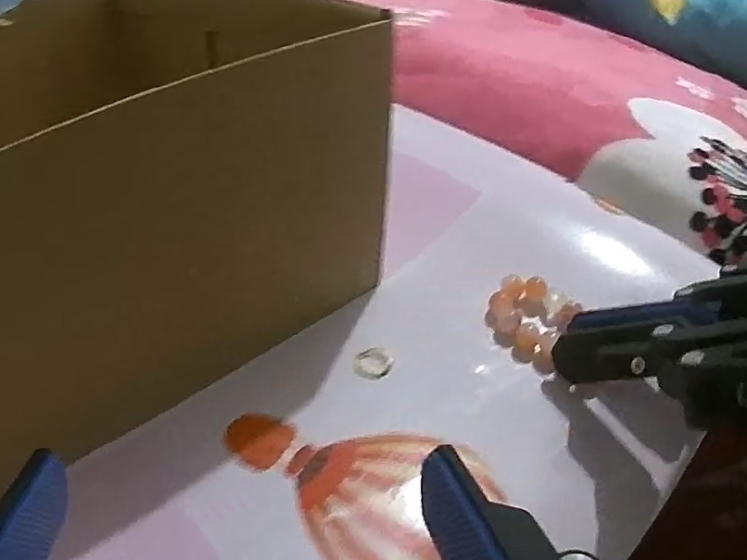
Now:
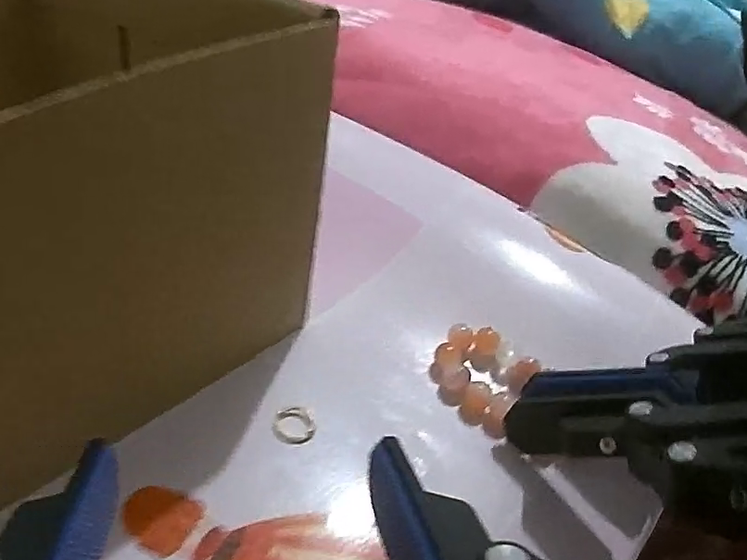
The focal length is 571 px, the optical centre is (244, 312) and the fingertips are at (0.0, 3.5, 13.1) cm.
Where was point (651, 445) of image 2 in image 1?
[671, 360]
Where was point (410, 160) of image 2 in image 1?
[465, 142]
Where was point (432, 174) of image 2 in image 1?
[486, 153]
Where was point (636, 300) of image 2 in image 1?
[674, 257]
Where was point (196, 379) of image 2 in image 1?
[283, 330]
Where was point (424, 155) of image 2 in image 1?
[478, 137]
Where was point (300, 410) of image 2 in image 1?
[378, 350]
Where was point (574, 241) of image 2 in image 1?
[617, 207]
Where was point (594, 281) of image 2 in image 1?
[636, 242]
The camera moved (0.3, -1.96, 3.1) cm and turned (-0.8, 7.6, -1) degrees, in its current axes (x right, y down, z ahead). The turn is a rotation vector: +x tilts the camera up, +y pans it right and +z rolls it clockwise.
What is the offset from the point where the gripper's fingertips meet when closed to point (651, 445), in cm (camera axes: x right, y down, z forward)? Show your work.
Same point in image 1: (671, 360)
Lens distortion: too large to triangulate
Estimated depth ≈ 11.3 cm
Right of the camera ≈ 10.1 cm
Down from the camera ≈ 3.3 cm
Offset = (right, down, depth) - fingertips = (10.1, 3.3, 11.3) - (0.0, 3.5, 13.1) = (10.1, -0.2, -1.8) cm
Would closing now pinch that exact spot? no
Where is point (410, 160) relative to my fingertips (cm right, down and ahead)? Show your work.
Same point in image 1: (465, 142)
Lens distortion: too large to triangulate
Estimated depth ≈ 27.0 cm
Right of the camera ≈ 8.3 cm
Down from the camera ≈ -7.6 cm
Offset = (right, down, depth) - fingertips = (8.3, -7.6, 27.0) - (0.0, 3.5, 13.1) = (8.3, -11.1, 13.9) cm
Would closing now pinch that exact spot? no
